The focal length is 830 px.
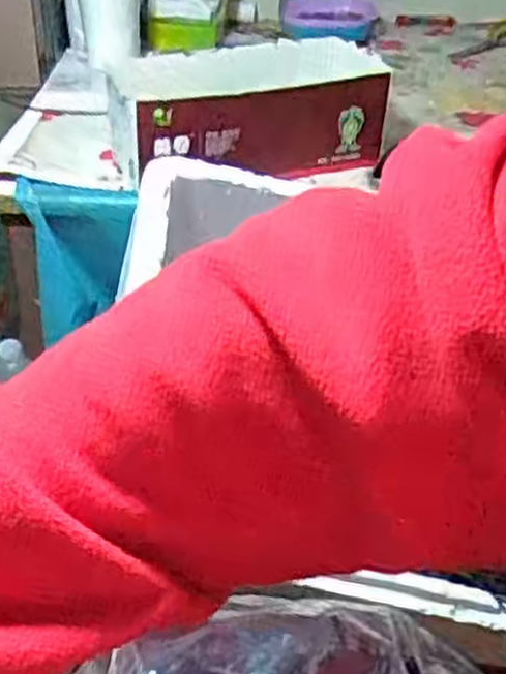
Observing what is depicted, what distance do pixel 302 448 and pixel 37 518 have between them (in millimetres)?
95

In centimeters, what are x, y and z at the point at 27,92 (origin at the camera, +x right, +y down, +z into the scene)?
(-27.3, -29.3, 99.4)

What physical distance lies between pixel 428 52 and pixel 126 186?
57.3cm

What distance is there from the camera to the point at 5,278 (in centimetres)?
105.9

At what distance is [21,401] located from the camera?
28.7 cm

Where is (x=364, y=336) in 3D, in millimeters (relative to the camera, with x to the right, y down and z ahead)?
(35, 0, 274)

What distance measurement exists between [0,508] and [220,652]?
96 millimetres

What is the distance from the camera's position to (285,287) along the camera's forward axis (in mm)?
287

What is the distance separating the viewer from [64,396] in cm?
28.6

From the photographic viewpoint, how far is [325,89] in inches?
31.28

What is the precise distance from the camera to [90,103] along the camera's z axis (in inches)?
38.48

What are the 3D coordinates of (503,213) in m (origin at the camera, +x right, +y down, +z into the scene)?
(0.072, -0.036, 0.254)

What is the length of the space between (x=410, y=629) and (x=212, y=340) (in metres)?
0.198

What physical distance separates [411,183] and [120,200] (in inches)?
22.27

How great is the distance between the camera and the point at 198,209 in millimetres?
713

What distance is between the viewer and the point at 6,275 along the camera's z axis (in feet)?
3.471

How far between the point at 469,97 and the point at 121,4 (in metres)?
0.433

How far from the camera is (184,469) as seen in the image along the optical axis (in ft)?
0.958
